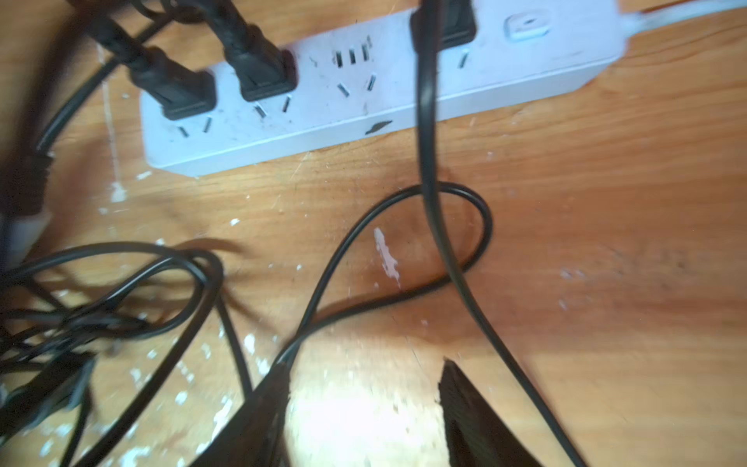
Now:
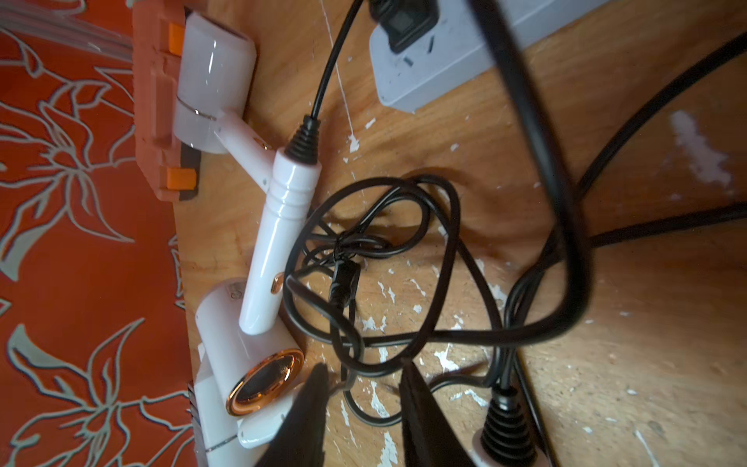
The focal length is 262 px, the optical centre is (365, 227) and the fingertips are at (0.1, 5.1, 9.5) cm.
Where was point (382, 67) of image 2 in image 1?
[153, 127]
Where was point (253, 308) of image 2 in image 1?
out of view
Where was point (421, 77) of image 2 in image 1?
[196, 151]
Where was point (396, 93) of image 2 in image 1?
[168, 158]
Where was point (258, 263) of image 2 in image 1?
out of view
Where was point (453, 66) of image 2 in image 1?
[228, 153]
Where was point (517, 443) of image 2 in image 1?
out of view
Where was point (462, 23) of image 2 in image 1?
[237, 119]
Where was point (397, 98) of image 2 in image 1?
[168, 163]
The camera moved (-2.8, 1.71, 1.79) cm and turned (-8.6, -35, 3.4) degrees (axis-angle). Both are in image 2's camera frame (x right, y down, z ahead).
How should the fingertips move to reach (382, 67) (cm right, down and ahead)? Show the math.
In image 1: (153, 127)
Lens distortion: small, but non-square pixels can throw off triangulation
Depth by eye ≈ 15.0 cm
Right of the camera ≈ 1.0 cm
Down from the camera ≈ -8.5 cm
From the fingertips = (right, down, depth) − fingertips = (1.0, -8.5, 15.0) − (0.1, 5.1, 9.5) = (0.9, -13.6, 5.5) cm
Between the fingers? no
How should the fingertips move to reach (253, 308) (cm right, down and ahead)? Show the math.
In image 1: out of view, so can't triangulate
Depth by eye ≈ 23.4 cm
Right of the camera ≈ -10.0 cm
Down from the camera ≈ 6.7 cm
From the fingertips = (right, down, depth) − fingertips = (-10.0, 6.7, 23.4) − (0.1, 5.1, 9.5) = (-10.1, 1.6, 13.9) cm
Between the fingers? no
